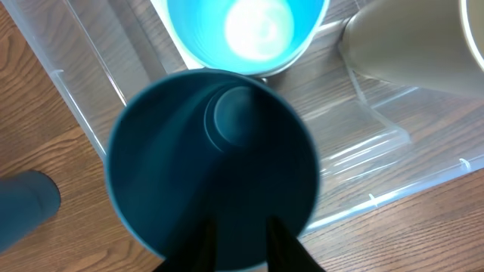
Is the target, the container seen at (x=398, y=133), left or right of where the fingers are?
right

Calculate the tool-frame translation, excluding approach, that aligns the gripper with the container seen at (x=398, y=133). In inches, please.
right by 6.5 inches / down by 1.5 inches

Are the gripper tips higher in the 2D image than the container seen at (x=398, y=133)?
no

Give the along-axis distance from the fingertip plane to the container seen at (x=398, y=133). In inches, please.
6.4 inches

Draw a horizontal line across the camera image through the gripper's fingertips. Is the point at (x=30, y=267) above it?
no

